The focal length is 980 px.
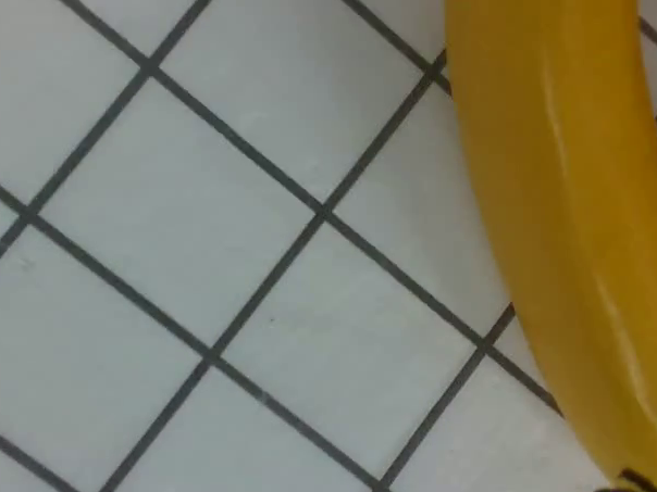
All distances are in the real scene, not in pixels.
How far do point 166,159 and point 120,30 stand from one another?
29mm

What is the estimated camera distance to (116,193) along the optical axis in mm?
213

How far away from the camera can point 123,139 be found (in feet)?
0.703

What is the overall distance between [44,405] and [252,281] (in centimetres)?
5.3

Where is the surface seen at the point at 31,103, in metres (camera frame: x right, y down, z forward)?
(-0.064, -0.030, 0.210)

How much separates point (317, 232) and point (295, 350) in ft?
0.090

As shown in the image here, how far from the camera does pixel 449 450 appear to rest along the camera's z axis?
0.755 ft

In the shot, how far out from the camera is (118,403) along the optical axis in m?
0.210

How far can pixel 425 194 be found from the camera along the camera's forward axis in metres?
0.233

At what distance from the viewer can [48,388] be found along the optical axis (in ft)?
0.677

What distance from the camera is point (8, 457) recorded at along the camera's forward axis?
203mm

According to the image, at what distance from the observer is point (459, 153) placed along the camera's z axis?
0.235 meters

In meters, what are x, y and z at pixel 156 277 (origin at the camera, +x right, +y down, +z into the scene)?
(-0.038, 0.007, 0.214)
